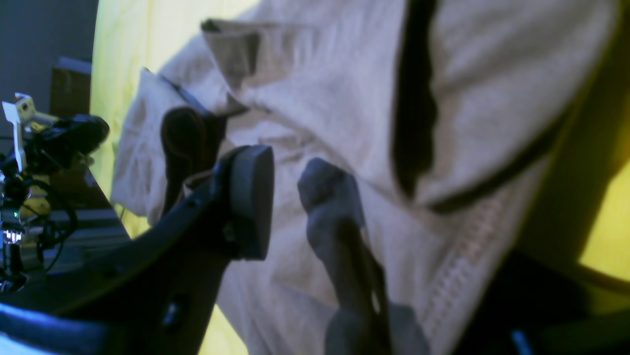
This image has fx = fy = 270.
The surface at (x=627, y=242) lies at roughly 6 centimeters from the camera.
